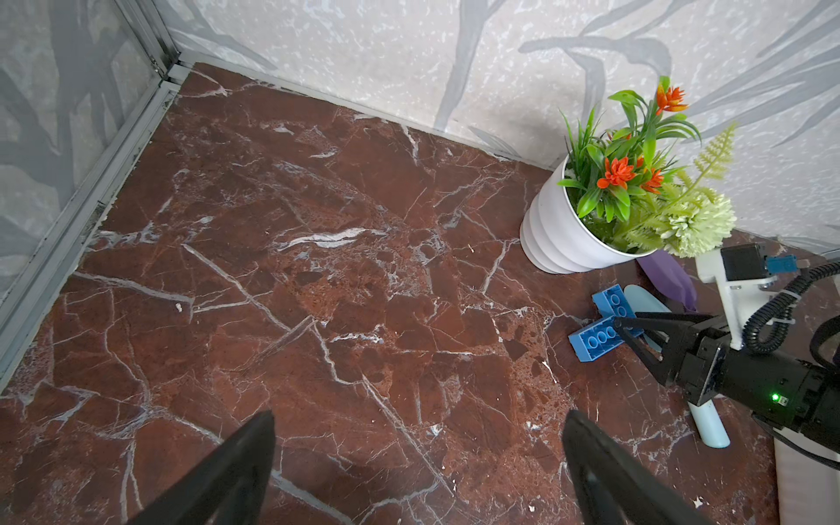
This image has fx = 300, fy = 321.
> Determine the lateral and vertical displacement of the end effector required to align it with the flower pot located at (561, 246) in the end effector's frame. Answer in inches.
The gripper should go 6 in to the right and 2 in down.
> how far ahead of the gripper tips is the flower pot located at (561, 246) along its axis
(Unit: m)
Approximately 0.23 m.
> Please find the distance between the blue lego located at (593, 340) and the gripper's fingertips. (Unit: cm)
That's about 34 cm.
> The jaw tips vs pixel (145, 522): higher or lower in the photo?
In the photo, the jaw tips appear higher than pixel (145, 522).
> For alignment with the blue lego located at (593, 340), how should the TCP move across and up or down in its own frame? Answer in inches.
The alignment correction needed for the blue lego located at (593, 340) in the gripper's frame is 9 in to the right and 6 in down.
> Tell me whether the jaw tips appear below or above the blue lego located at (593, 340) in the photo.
In the photo, the jaw tips are below the blue lego located at (593, 340).
